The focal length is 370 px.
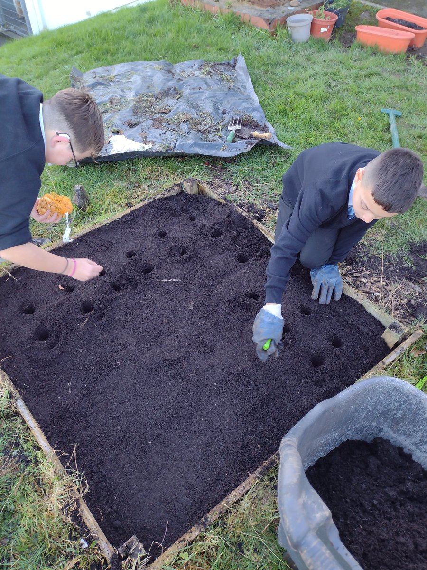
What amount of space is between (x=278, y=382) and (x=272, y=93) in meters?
3.63

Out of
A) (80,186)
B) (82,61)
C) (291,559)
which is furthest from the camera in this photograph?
(82,61)

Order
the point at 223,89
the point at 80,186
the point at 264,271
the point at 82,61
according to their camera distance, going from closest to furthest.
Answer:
the point at 264,271 → the point at 80,186 → the point at 223,89 → the point at 82,61

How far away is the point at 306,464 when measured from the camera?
157 cm

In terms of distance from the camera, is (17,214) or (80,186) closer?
(17,214)

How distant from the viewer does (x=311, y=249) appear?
2354 mm

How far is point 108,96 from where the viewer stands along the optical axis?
13.4 feet

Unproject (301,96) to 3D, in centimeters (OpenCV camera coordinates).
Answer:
(101, -218, 432)

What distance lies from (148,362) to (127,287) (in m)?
0.58

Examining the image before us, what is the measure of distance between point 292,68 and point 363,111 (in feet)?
4.18

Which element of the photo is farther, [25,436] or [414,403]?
[25,436]

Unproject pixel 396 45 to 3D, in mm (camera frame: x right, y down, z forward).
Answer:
(2425, -3167, 4949)

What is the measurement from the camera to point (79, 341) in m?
2.18

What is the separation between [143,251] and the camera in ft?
8.64

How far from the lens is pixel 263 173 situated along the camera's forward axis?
3.40m

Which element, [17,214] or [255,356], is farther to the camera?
[255,356]

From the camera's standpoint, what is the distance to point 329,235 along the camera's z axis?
2266 mm

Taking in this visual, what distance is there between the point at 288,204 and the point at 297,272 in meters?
0.46

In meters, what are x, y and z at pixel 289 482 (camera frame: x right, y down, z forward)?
(0.22, 0.58, 1.11)

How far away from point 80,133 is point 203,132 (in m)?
2.06

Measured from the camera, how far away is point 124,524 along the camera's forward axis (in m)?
1.61

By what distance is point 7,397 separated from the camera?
1943mm

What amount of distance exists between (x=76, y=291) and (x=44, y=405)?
74 cm
